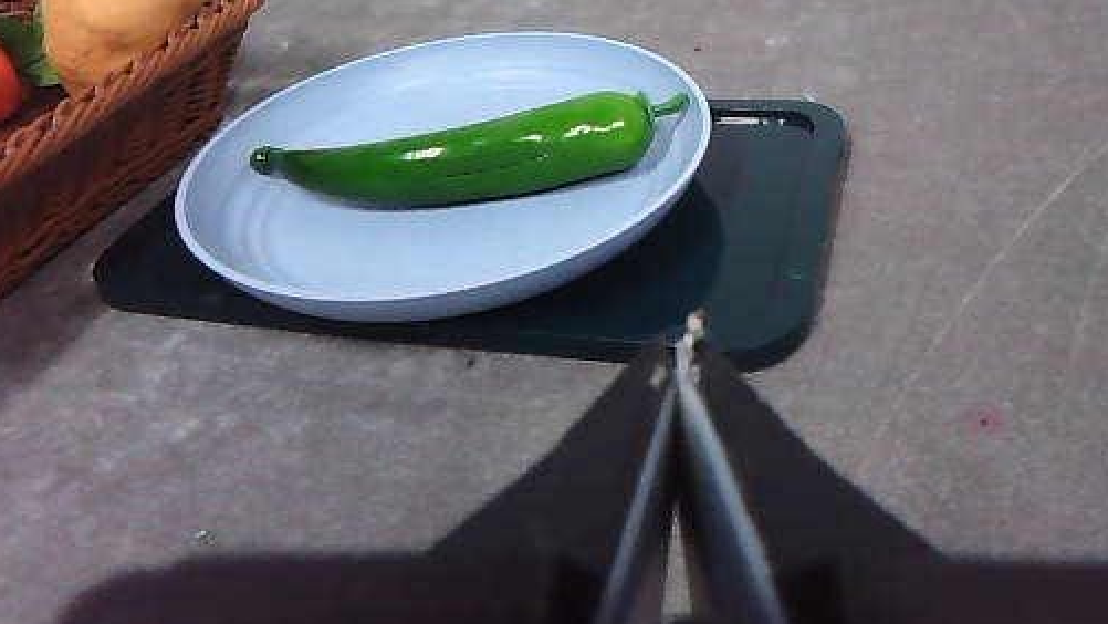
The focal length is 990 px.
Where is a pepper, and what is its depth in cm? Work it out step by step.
Pixel: (593, 136)
Opposite edges: (301, 185), (652, 128)
Size in pixels = sqrt((652 - 301)^2 + (185 - 128)^2) = 356 px
Physical size ≈ 13.6 cm
Distance = focal length * physical size / size in pixels = 990 * 13.6 / 356 = 37.8 cm
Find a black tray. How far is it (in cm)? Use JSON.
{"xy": [735, 253], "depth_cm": 35.4}
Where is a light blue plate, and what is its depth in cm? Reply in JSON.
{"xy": [312, 253], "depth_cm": 36.6}
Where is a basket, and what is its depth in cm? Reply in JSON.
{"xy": [43, 175], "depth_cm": 35.8}
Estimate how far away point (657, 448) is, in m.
0.103
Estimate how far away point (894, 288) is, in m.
0.336
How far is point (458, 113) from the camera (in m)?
0.436
